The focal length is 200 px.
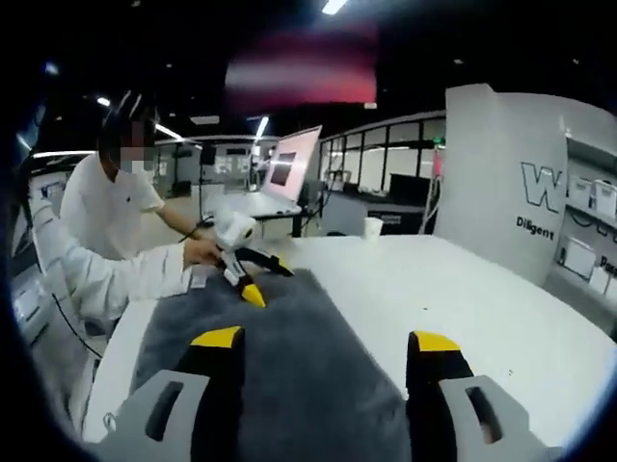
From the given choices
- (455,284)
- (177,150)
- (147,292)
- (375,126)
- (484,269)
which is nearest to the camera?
(147,292)

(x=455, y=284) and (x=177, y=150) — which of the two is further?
(x=177, y=150)

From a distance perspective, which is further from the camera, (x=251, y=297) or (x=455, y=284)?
(x=455, y=284)

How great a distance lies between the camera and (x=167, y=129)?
13.079 ft

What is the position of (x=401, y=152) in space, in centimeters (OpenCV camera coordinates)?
(172.2, -184.4, 378.3)

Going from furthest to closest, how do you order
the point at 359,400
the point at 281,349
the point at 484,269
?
the point at 484,269 → the point at 281,349 → the point at 359,400

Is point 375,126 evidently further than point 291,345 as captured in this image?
Yes

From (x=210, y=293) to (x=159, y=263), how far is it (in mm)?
134

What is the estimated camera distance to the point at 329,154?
6.55m

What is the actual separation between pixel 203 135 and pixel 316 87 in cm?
641.4

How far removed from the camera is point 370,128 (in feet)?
14.57

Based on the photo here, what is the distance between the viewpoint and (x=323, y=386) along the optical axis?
0.646 ft

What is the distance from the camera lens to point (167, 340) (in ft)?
0.69

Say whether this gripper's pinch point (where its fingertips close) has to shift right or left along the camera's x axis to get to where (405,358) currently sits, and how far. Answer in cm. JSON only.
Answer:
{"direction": "right", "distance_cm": 11.4}

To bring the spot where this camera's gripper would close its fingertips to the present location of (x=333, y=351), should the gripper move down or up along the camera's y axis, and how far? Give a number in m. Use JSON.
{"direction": "down", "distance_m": 0.101}

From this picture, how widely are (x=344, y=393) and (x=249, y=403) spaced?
4.32 inches

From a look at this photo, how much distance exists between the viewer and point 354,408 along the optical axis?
0.17m

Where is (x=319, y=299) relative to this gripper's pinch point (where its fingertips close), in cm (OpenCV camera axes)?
(-1.2, 5.8, 24.6)

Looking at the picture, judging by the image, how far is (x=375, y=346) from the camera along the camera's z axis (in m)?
0.27

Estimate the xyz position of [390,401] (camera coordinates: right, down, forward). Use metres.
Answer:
(0.083, 0.190, 0.172)

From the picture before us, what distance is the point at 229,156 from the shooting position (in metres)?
5.11

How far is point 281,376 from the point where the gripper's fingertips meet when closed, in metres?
0.15

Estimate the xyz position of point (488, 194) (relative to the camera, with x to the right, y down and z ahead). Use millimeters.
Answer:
(2040, -546, 1806)

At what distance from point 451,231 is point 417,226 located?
0.50 metres

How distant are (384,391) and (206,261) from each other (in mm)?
406

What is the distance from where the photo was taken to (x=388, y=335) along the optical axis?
29.4 centimetres

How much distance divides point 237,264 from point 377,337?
0.28 metres
